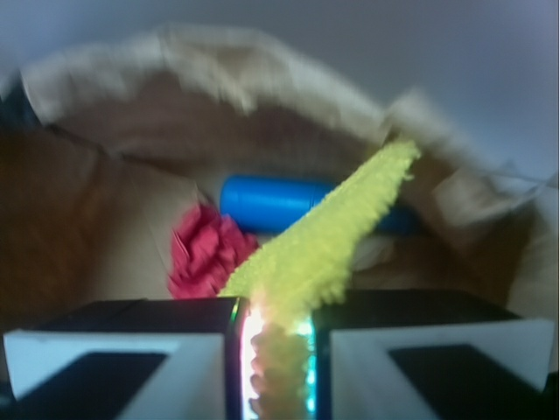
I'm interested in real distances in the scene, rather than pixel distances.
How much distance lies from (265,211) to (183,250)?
5.1 centimetres

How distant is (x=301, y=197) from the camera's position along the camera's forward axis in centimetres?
16.5

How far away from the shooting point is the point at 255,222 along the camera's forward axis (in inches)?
6.72

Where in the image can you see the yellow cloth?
[333, 236]

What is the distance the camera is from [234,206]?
0.17 meters

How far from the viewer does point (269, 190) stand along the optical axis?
16.9 cm

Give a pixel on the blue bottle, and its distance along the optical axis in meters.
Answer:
(262, 202), 0.167 meters

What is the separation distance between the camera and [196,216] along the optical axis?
16.6 cm

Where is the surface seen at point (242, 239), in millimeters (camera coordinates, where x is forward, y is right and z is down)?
(172, -14, 15)

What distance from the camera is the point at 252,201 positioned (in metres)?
0.17

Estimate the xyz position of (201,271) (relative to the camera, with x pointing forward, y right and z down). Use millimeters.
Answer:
(159, -35, 32)

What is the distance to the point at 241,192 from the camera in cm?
17.0

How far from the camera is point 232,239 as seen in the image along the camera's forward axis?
0.17m
